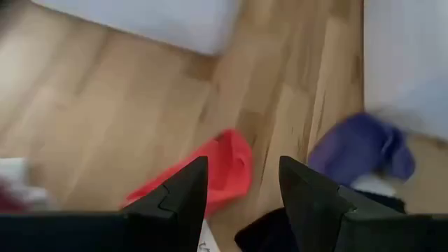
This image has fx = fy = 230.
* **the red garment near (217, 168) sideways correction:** 2 cm to the left.
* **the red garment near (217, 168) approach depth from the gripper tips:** 10 cm.
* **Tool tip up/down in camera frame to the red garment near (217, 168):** Down.
